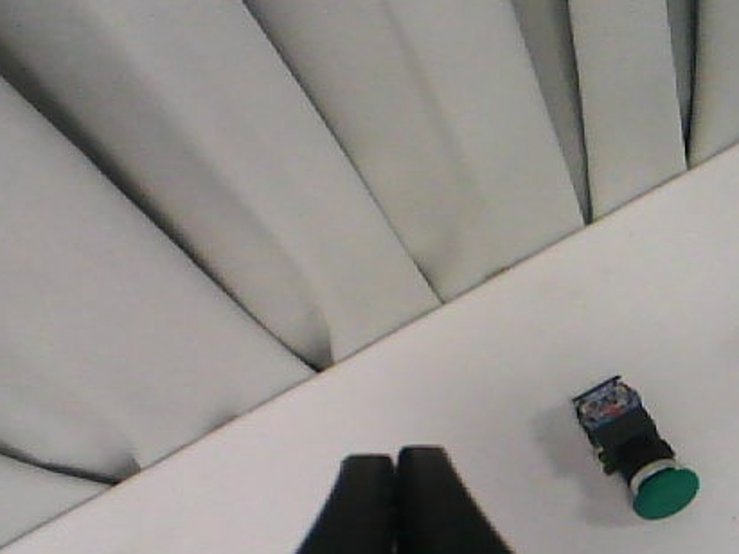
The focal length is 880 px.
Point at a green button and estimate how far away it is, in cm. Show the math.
Pixel: (667, 493)
Opposite edges: (636, 512), (695, 473)
Apparent size = √((695 − 636)² + (512 − 473)²) = 71 px
Physical size ≈ 3.7 cm
Distance = focal length × physical size / apparent size = 880 × 3.7 / 71 = 45.9 cm
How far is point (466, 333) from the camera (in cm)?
58.5
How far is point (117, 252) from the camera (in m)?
0.45
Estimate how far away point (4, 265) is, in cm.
42.4
